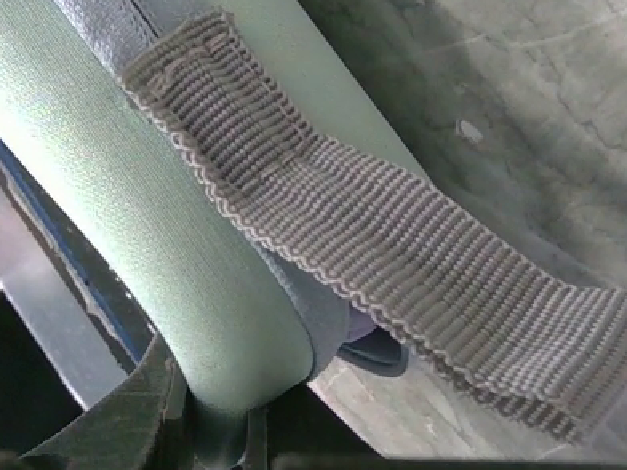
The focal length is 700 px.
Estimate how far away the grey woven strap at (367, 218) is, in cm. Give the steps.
Actual size ~ 7.7 cm
Edge pixels: (137, 59), (619, 393)
Size in the image = sqrt((619 - 137)**2 + (393 - 59)**2) = 586 px
Depth = focal length * actual size / size in the image = 700 * 7.7 / 586 = 9.2 cm
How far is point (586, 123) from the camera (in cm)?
9.5
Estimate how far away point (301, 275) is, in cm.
10.1
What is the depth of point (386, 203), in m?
0.10
